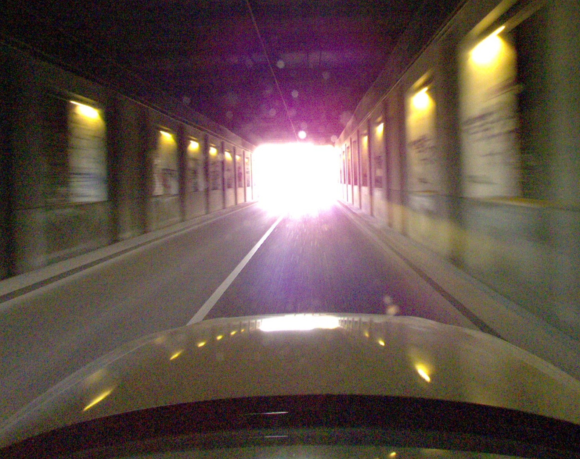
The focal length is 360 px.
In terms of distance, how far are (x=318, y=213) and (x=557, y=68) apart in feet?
44.6

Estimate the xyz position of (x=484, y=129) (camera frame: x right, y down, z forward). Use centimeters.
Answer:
(285, -144, 491)

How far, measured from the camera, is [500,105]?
4846 millimetres

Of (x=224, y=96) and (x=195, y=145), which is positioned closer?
(x=224, y=96)

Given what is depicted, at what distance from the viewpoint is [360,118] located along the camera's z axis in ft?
51.3

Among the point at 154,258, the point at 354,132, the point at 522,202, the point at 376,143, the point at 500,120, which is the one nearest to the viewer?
the point at 522,202

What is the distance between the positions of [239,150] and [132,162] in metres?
14.7

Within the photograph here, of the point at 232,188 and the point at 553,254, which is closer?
the point at 553,254

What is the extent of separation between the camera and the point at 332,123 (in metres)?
19.1

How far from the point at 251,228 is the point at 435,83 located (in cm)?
744

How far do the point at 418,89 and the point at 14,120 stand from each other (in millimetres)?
7838

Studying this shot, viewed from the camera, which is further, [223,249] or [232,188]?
[232,188]

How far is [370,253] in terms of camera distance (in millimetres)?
7374

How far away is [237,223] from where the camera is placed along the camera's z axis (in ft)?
44.4

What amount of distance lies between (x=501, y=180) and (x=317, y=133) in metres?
19.1

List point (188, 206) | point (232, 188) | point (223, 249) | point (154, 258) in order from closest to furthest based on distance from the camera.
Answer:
point (154, 258) → point (223, 249) → point (188, 206) → point (232, 188)

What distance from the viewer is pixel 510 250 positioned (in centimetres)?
400

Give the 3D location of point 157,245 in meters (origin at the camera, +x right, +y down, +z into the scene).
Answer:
(-3.27, 0.35, 9.22)

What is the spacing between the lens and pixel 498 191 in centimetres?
502

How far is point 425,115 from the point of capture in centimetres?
787

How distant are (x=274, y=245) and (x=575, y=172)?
6.29 m

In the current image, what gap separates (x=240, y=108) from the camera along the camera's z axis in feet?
52.2

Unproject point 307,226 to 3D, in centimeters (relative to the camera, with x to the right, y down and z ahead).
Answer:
(60, -13, 1182)
